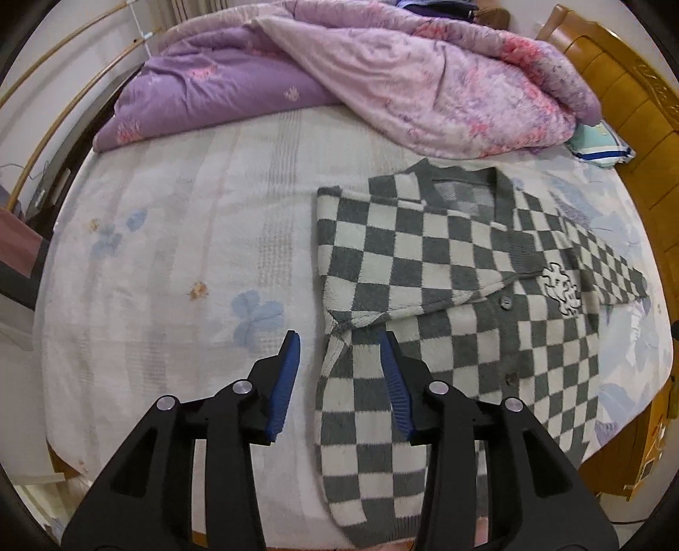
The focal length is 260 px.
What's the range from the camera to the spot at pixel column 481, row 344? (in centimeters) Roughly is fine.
Approximately 34cm.
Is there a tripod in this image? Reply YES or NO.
NO
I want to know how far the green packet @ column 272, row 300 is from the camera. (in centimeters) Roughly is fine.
I can't answer that: there isn't a green packet in the photo.
